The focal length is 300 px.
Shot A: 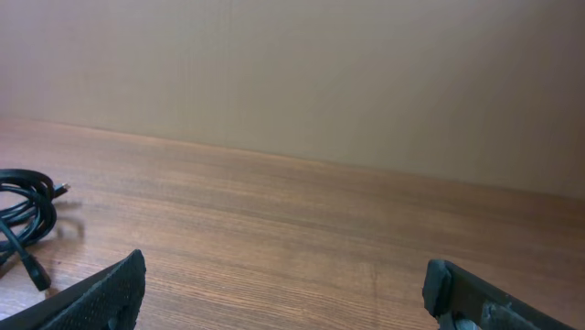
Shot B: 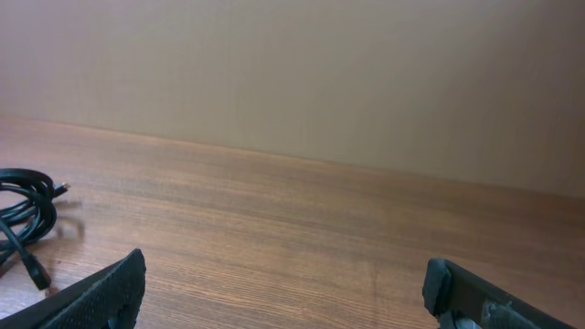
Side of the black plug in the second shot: left.
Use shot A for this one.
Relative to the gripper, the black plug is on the left.
